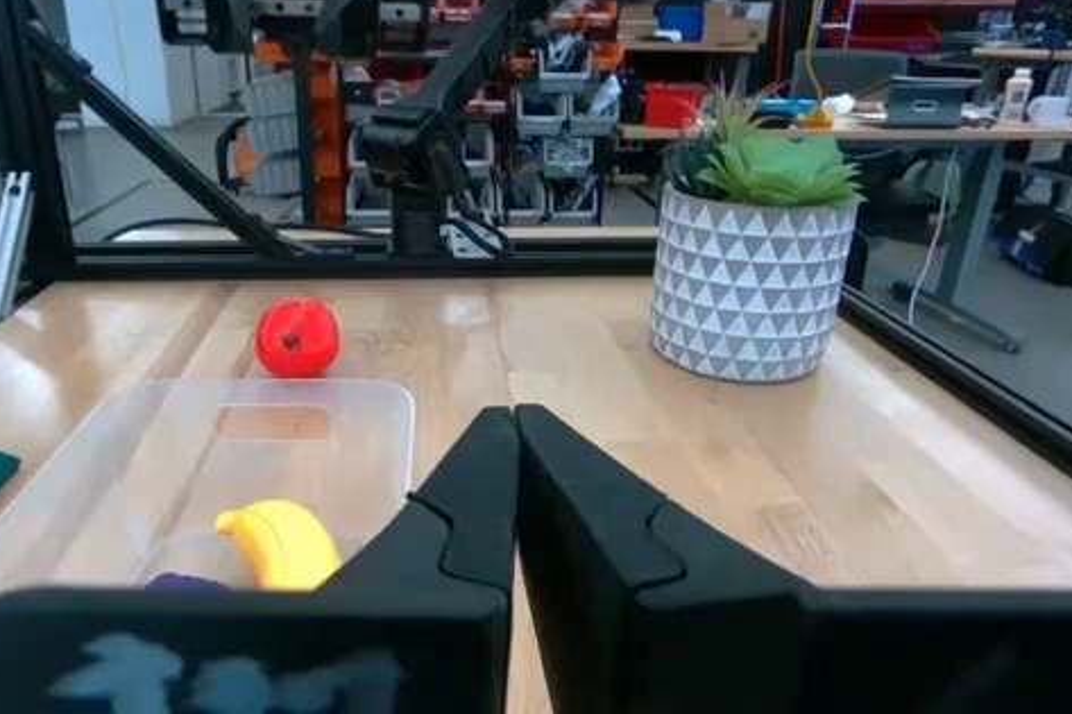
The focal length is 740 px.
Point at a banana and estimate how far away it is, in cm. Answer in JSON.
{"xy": [277, 531], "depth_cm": 30.9}
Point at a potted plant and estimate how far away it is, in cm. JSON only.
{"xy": [760, 191], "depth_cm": 47.1}
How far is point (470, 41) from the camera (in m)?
0.732
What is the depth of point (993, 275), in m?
3.127
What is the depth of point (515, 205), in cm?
229.8
